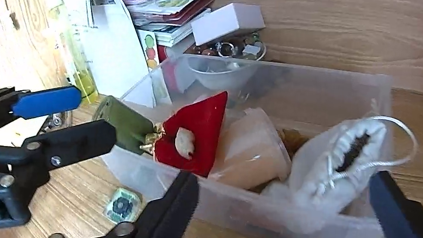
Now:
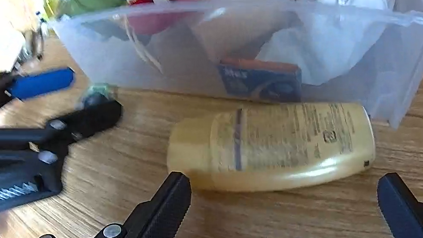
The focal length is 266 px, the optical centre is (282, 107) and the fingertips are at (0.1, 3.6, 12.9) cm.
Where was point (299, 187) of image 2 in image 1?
out of view
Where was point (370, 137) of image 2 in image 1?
out of view
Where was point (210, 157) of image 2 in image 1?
out of view
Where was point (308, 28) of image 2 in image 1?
[293, 201]
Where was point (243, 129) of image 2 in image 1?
out of view
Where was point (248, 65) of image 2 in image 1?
[246, 219]
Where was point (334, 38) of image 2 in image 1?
[311, 218]
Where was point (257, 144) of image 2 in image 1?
out of view
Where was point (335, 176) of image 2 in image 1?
out of view
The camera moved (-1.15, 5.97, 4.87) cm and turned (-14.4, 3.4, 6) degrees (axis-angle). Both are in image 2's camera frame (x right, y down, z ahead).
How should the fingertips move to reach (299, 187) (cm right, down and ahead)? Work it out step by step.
Same point in image 1: out of view, so can't triangulate
Depth by eye ~ 12.3 cm
Right of the camera = (x - centre x) * depth / focal length = (299 - 282) * 12.3 / 266 = 0.8 cm
Down from the camera = (y - centre y) * depth / focal length = (187 - 107) * 12.3 / 266 = 3.7 cm
From the fingertips = (right, down, depth) - fingertips = (0.8, 3.7, 12.3) - (0.1, 3.6, 12.9) = (0.7, 0.1, -0.6) cm
Between the fingers? yes
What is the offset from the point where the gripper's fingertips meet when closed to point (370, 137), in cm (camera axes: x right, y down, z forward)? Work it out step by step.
Same point in image 1: out of view, so can't triangulate
Depth by eye ~ 12.2 cm
Right of the camera ~ 4.2 cm
Down from the camera ~ 1.4 cm
From the fingertips = (right, down, depth) - fingertips = (4.2, 1.4, 12.2) - (0.1, 3.6, 12.9) = (4.1, -2.2, -0.7) cm
Between the fingers? no
